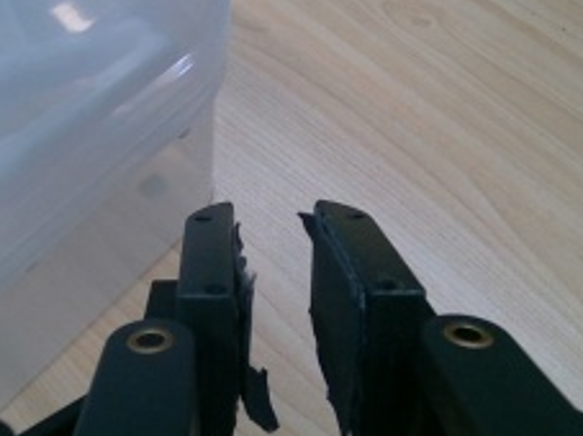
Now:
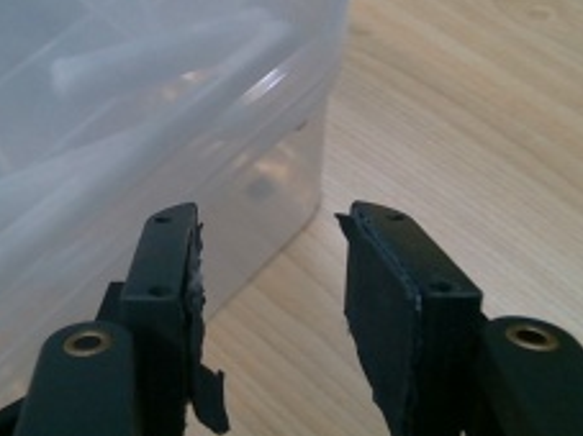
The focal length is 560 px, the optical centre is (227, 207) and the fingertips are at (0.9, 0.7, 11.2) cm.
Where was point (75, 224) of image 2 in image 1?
out of view
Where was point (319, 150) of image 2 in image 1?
[209, 149]
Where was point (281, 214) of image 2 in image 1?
[174, 211]
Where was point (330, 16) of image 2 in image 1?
[212, 27]
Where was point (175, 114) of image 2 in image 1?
[49, 126]
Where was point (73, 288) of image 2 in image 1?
out of view
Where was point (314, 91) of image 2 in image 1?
[199, 98]
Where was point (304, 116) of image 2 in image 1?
[189, 123]
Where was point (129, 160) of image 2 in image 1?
[3, 171]
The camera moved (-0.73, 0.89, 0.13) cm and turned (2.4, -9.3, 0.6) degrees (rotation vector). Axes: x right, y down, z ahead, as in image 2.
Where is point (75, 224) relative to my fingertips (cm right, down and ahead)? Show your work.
Same point in image 1: out of view, so can't triangulate
Estimated depth ≈ 12.5 cm
Right of the camera = (x - centre x) · depth / focal length = (75 - 227) · 12.5 / 560 = -3.4 cm
Down from the camera = (y - centre y) · depth / focal length = (224 - 207) · 12.5 / 560 = 0.4 cm
From the fingertips = (right, down, depth) - fingertips = (-3.4, 0.4, 12.5) - (0.9, 0.7, 11.2) = (-4.3, -0.3, 1.3) cm
Between the fingers? maybe
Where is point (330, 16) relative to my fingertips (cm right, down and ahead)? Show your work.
Same point in image 1: (212, 27)
Lens distortion: small
Without the rotation = (212, 27) rotated by (-2.4, 9.3, -0.6) degrees = (301, 51)
Parallax in y = 51 - 16 = 35 px
Pixels from centre = 51 - 207 = -156 px
Depth = (focal length · move down - pixels from centre · move ahead) / parallax = (560 · 0.89 - (-156) · 0.13) / 35 = (498.4 - (-20.28)) / 35 = 518.68 / 35 = 14.8 cm
Right of the camera = (x - centre x) · depth / focal length = (330 - 227) · 14.8 / 560 = 2.7 cm
Down from the camera = (y - centre y) · depth / focal length = (16 - 207) · 14.8 / 560 = -5.0 cm
From the fingertips = (right, down, depth) - fingertips = (2.7, -5.0, 14.8) - (0.9, 0.7, 11.2) = (1.8, -5.7, 3.6) cm
Between the fingers? no
